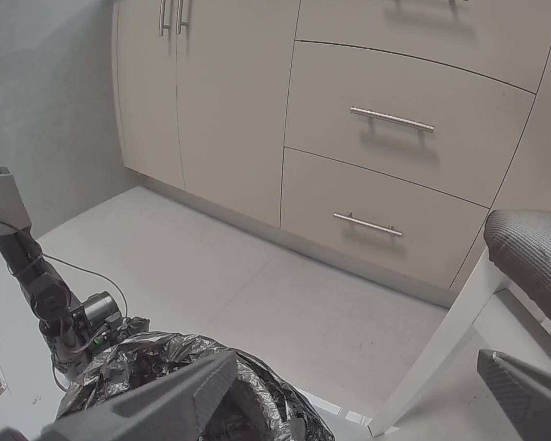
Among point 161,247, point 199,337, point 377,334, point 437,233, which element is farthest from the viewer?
point 161,247

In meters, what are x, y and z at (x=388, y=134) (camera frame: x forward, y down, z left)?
(0.423, -0.162, -0.200)

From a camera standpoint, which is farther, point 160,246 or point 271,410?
point 160,246

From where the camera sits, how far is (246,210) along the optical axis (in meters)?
0.730

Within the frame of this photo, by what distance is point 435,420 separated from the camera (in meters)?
0.337

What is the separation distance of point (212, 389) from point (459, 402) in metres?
0.562

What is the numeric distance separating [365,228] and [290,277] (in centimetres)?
25.9

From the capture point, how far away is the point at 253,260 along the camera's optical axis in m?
0.751

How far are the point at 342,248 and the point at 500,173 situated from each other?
0.387 m

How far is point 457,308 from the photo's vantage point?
0.169 meters

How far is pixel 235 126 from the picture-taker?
2.044ft

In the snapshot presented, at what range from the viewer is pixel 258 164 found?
63.3cm

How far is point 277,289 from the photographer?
654 millimetres

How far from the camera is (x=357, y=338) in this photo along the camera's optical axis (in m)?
0.520

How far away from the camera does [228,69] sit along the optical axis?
0.562 m

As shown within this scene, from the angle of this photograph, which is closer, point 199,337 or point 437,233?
point 199,337

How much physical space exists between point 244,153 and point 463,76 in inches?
19.81

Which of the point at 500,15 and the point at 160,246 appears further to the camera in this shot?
the point at 160,246

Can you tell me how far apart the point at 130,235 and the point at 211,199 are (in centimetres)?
31.7

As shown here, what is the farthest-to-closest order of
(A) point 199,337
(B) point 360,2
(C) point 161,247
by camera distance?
1. (C) point 161,247
2. (B) point 360,2
3. (A) point 199,337

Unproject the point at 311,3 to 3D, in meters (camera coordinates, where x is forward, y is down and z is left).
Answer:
(0.394, -0.404, -0.039)

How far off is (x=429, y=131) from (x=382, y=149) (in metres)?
0.102

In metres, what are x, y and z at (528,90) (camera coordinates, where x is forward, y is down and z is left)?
(0.245, -0.218, -0.377)
